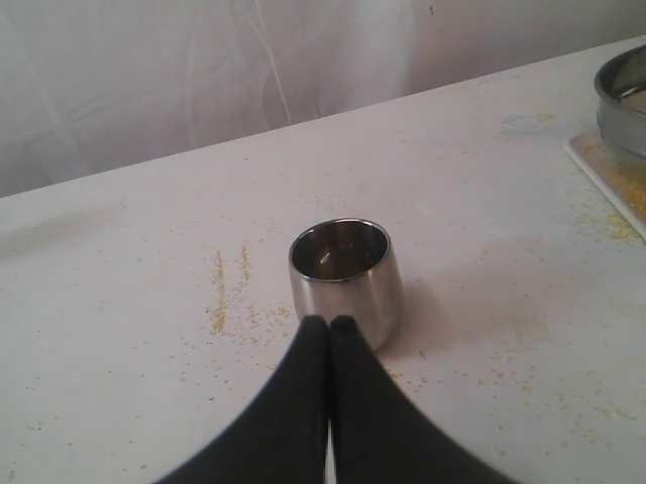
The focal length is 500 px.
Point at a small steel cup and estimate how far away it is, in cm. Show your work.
Pixel: (330, 251)
Edge pixels: (292, 294), (400, 278)
Size in the image = √((400 - 292)² + (294 - 278)²) = 109 px
Real size ≈ 7.2 cm
Distance = focal length × real size / size in the image = 500 × 7.2 / 109 = 33.0 cm
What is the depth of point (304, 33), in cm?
73.4
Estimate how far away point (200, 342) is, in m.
0.373
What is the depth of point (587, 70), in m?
0.687
